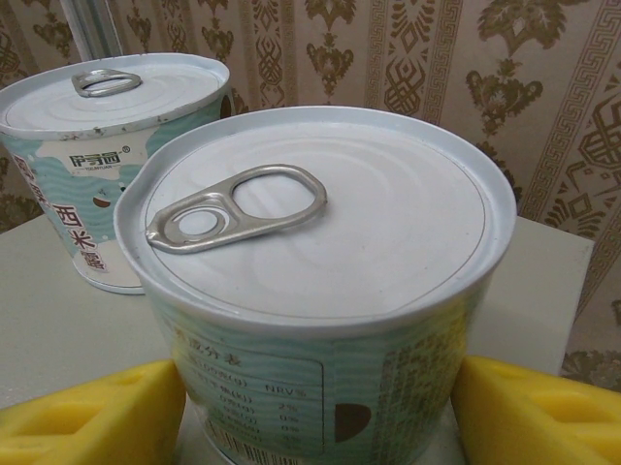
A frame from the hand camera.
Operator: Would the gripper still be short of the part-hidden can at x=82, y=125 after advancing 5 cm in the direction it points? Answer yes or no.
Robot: no
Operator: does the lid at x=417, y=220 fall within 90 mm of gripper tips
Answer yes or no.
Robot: yes
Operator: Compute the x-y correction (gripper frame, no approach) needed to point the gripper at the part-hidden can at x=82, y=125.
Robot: left: 0.063 m and up: 0.055 m
